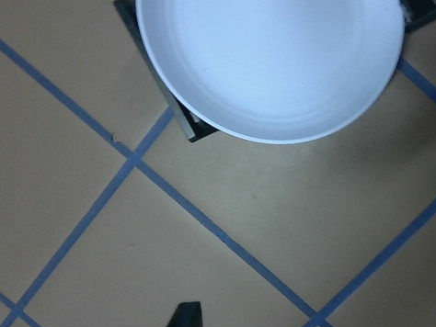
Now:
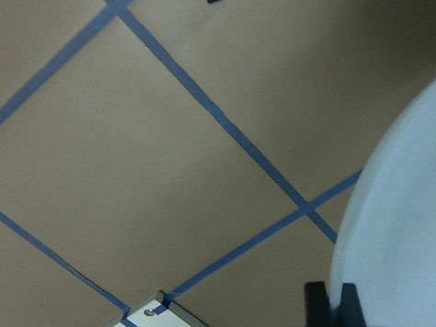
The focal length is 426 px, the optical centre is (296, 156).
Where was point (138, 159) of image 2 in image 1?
out of view
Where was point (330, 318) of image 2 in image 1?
on the gripper
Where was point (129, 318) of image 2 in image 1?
out of view
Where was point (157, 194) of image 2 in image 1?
out of view
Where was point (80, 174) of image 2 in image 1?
out of view
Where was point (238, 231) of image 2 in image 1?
out of view
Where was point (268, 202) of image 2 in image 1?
out of view
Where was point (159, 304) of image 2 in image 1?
out of view
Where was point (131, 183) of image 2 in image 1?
out of view
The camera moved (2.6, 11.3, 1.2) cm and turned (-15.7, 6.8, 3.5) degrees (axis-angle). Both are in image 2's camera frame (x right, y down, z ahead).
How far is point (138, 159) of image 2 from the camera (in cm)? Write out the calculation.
In image 1: out of view, so can't triangulate
Estimated depth ~ 38.3 cm
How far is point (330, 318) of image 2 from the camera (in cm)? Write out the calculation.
In image 1: it moves with the camera, so can't triangulate
Estimated depth ~ 13.1 cm
